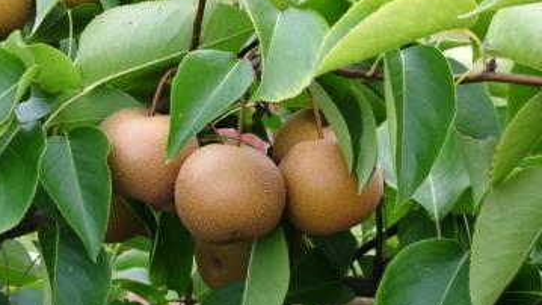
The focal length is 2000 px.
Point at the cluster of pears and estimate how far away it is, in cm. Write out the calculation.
Location: (234, 187)
Edge pixels: (113, 175), (379, 200)
Apparent size = sqrt((379 - 113)^2 + (200 - 175)^2) = 267 px
Physical size: about 18.0 cm
Distance = focal length * physical size / apparent size = 2000 * 18.0 / 267 = 134.8 cm
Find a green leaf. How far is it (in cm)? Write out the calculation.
Location: (153, 38)
Edge pixels: (77, 55), (246, 17)
Apparent size = sqrt((246 - 77)^2 + (55 - 17)^2) = 173 px
Physical size: about 12.0 cm
Distance = focal length * physical size / apparent size = 2000 * 12.0 / 173 = 138.7 cm
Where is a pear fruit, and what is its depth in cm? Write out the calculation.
Location: (326, 189)
Edge pixels: (287, 154), (363, 221)
Apparent size = sqrt((363 - 287)^2 + (221 - 154)^2) = 101 px
Physical size: about 6.8 cm
Distance = focal length * physical size / apparent size = 2000 * 6.8 / 101 = 134.7 cm
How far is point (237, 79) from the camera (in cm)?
131.3
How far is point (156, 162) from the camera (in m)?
1.35
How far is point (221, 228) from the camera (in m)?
1.34
